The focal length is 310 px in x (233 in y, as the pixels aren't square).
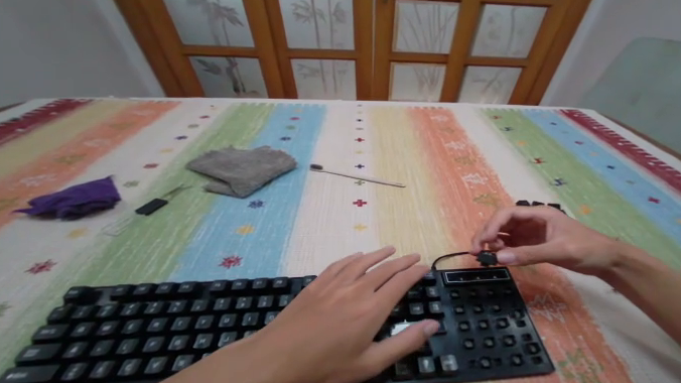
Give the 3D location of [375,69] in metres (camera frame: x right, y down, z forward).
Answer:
(0.238, -1.068, 2.037)

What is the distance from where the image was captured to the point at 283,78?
213.8 cm

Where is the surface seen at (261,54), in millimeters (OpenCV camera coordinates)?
(-468, -1124, 2020)

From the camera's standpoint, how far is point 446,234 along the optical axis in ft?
1.31

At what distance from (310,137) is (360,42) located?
1639mm

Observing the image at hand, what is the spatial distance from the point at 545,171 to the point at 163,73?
2.39m

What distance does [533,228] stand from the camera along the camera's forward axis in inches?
10.90

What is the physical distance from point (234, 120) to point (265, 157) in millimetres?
266

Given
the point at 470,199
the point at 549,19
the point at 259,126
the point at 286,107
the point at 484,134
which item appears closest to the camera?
the point at 470,199

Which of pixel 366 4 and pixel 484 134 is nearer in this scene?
pixel 484 134

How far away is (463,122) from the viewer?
27.45 inches

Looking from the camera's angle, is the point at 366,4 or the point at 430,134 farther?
the point at 366,4

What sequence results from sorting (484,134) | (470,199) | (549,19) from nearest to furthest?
(470,199) → (484,134) → (549,19)

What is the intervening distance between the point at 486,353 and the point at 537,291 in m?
0.11

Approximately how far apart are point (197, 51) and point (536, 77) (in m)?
2.17

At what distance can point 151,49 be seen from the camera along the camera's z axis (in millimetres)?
2038

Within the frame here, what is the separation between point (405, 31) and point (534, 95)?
1088mm

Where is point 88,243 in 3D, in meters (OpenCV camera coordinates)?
(-0.293, 0.081, 0.432)

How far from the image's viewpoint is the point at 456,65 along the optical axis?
195.4 cm

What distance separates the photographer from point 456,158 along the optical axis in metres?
0.57

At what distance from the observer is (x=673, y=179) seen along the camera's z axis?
487 millimetres

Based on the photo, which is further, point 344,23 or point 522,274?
point 344,23

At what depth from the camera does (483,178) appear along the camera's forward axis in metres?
0.50
